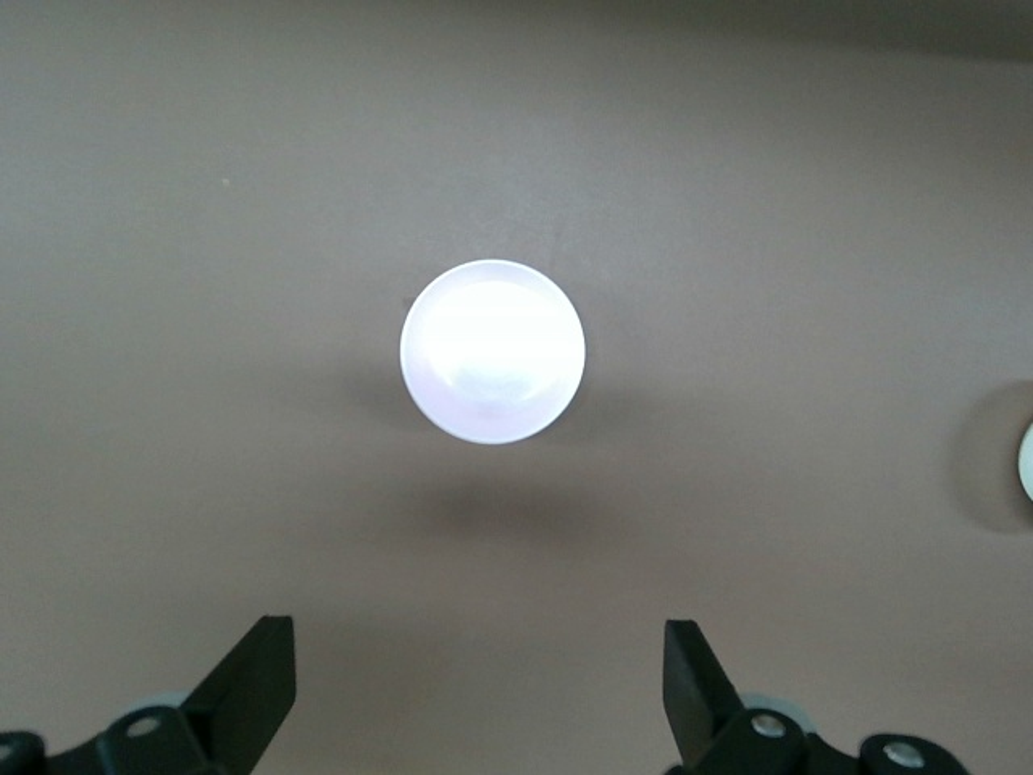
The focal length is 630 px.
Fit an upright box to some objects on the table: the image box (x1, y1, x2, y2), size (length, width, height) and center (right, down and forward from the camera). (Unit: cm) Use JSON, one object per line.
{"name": "white round plate", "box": [400, 260, 586, 444], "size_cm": [12.0, 12.0, 3.2], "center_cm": [-1.5, -2.5, 43.4]}

